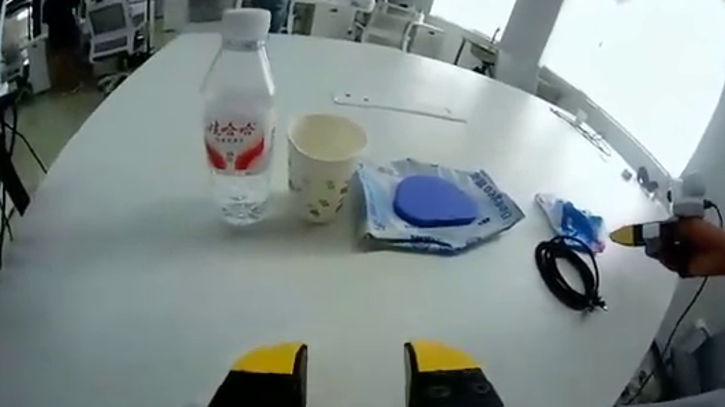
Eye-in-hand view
(1) What's the span of the cream paper cup along its longest direction, in millimeters?
Solution: Maybe 97 mm.
(2) Width across the cream paper cup, please. Use millimeters.
Solution: Just about 53 mm.
(3) What's the camera depth reading for the cream paper cup, in millimeters?
Solution: About 206 mm.
